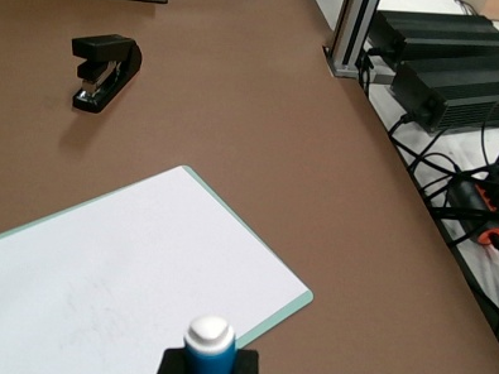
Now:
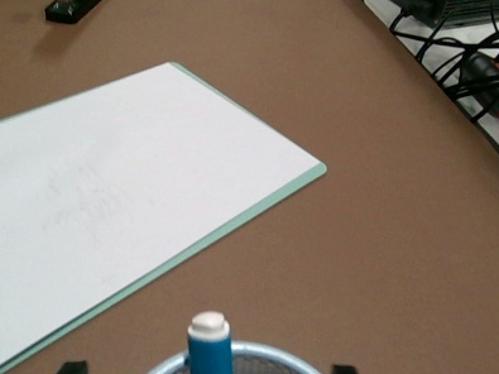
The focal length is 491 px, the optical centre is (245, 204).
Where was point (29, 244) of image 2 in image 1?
[47, 364]
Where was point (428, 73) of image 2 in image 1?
[419, 189]
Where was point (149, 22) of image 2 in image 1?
[167, 115]
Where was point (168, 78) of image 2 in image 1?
[179, 184]
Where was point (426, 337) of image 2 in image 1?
out of view
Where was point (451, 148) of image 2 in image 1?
[427, 279]
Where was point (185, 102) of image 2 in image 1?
[192, 214]
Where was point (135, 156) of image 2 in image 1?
[144, 272]
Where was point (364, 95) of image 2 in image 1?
[356, 213]
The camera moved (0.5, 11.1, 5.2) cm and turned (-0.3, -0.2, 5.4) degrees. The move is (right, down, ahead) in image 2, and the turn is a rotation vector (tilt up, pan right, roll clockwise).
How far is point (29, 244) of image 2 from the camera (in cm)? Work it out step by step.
In image 1: (47, 364)
Lens distortion: small
Without the rotation = (47, 364) rotated by (0.3, 0.2, -5.4) degrees = (65, 379)
Shift in y = 379 - 244 = 135 px
Pixels from centre = 379 - 204 = 175 px
Depth = (focal length · move down - pixels from centre · move ahead) / shift = (491 · 11.1 - 175 · 5.2) / 135 = (5450.1 - 910) / 135 = 4540.1 / 135 = 33.6 cm
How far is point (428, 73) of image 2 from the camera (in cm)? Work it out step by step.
In image 1: (419, 189)
Lens distortion: small
Without the rotation = (419, 189) rotated by (0.3, 0.2, -5.4) degrees = (419, 170)
Shift in y = 170 - 73 = 97 px
Pixels from centre = 170 - 204 = -34 px
Depth = (focal length · move down - pixels from centre · move ahead) / shift = (491 · 11.1 - (-34) · 5.2) / 97 = (5450.1 - (-176.8)) / 97 = 5626.9 / 97 = 58.0 cm
